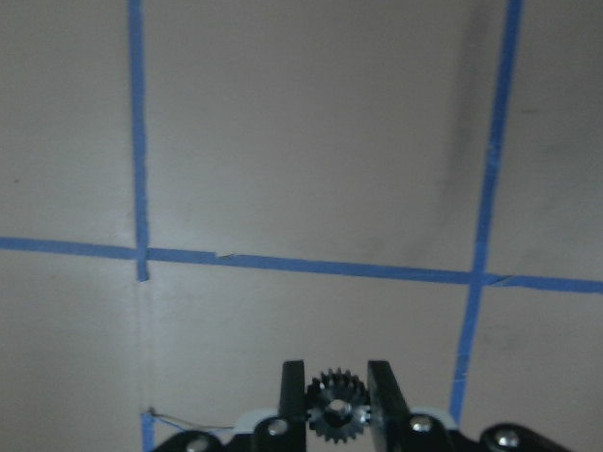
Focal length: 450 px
Tell me how far into the scene pixel 38,340 sits, measured from the camera. In cm, please. Reply in plain English.

Seen from the camera, pixel 38,340 lies at a depth of 35.9 cm.

distance from pixel 269,50 to pixel 499,265? In cm, please. Reply in plain English.

The straight-line distance between pixel 269,50 and pixel 499,265 is 22.2 cm.

Can you measure pixel 453,387 to pixel 448,302? In cm, please. Reply in plain English.

The straight-line distance between pixel 453,387 and pixel 448,302 is 7.3 cm.

How far into the scene is pixel 453,387, counting from the camera? In cm, please. Reply in plain English.

The image puts pixel 453,387 at a depth of 35.1 cm.

What is the distance between the camera and pixel 574,388? In cm, please. Reply in plain English.

From the lens, pixel 574,388 is about 34.6 cm away.

What depth would a depth sensor at the camera report for pixel 269,50? In cm, please. Reply in plain English.

The camera depth at pixel 269,50 is 29.6 cm.

Does the gap between the lens and pixel 466,369 exceed 14 cm?

yes

Tell me if pixel 499,265 is beyond 20 cm from the camera.

yes

